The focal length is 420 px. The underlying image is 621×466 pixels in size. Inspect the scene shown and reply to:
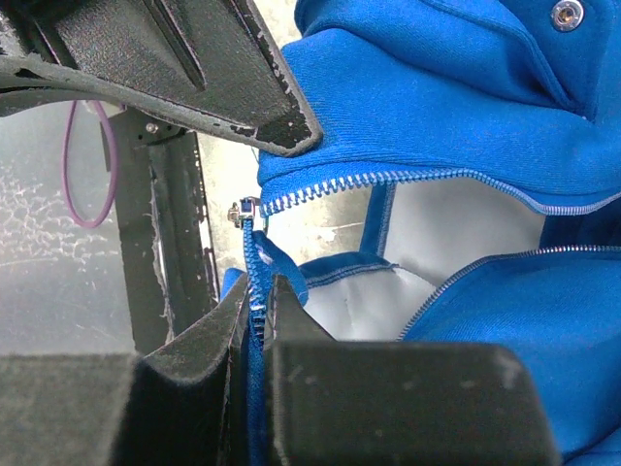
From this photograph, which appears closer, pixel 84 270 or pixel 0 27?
pixel 0 27

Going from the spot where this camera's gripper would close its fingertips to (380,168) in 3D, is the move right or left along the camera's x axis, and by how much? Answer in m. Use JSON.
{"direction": "right", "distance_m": 0.037}

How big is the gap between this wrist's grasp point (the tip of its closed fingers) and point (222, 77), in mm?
70

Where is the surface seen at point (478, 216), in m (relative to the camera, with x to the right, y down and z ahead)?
(0.151, -0.015, 0.389)

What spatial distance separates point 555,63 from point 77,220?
0.518 meters

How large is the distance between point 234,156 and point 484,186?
254 millimetres

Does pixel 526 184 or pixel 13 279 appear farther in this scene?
pixel 13 279

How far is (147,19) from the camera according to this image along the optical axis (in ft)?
0.373

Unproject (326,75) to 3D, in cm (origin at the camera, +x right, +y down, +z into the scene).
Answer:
(0.5, -5.0, 13.3)

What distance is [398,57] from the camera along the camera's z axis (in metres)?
0.147

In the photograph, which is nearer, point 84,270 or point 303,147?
point 303,147

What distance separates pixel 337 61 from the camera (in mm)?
136

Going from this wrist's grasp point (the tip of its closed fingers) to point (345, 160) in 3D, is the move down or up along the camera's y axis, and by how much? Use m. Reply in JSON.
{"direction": "up", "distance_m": 0.039}

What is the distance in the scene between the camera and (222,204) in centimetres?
46.0

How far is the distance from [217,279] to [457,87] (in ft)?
1.164

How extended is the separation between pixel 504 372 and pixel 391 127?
11.1 cm

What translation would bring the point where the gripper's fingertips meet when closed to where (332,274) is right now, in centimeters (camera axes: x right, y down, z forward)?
(3.1, 1.1, 15.4)

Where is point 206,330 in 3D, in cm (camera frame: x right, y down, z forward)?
(-2.3, 2.1, 9.1)

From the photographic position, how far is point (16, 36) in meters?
0.106

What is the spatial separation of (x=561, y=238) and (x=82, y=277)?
510 mm

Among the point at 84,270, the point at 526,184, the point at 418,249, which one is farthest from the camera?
the point at 84,270

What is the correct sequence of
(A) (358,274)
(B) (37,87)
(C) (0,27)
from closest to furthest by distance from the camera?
1. (C) (0,27)
2. (B) (37,87)
3. (A) (358,274)

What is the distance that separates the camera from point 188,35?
0.115 m

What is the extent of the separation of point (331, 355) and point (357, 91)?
4.59 inches

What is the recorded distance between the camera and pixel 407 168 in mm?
132

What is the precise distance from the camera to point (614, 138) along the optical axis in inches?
6.75

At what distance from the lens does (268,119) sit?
119mm
